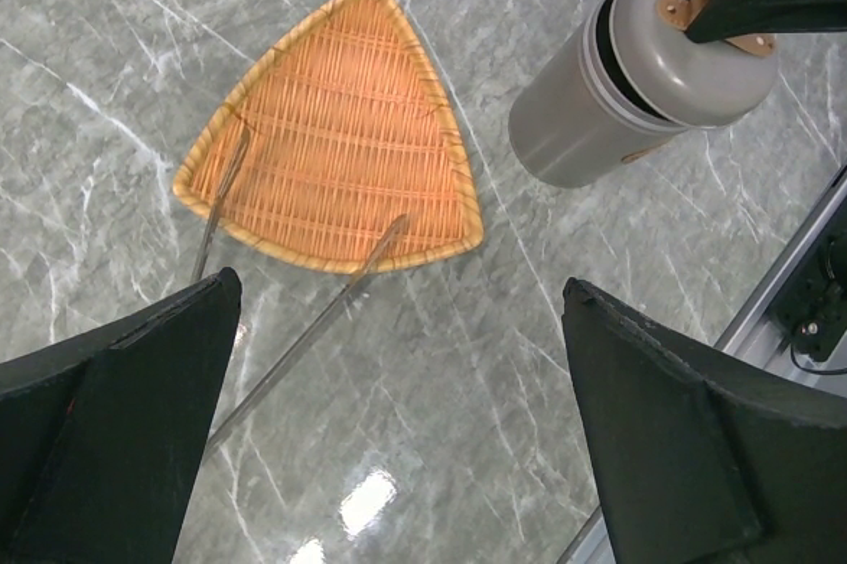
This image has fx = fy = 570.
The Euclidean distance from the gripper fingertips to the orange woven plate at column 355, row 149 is 0.329 meters.
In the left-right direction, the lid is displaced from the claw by 0.166 meters right.
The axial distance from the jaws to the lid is 0.184 meters.
